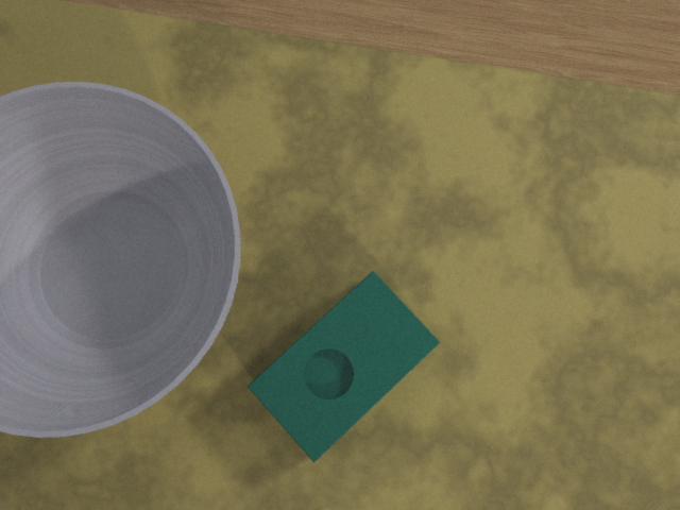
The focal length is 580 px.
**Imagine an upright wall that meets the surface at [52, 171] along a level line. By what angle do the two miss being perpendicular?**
48°.

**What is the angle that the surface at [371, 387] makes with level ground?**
0°.

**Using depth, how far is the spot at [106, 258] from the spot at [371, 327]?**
5.0 in.

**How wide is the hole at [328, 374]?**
0.8 in.

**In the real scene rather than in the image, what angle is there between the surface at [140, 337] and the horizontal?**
40°.

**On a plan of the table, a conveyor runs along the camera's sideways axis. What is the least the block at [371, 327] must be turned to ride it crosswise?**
47°.

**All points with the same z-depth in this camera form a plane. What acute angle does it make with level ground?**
9°.

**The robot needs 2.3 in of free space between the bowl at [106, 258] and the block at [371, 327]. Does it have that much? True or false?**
False.

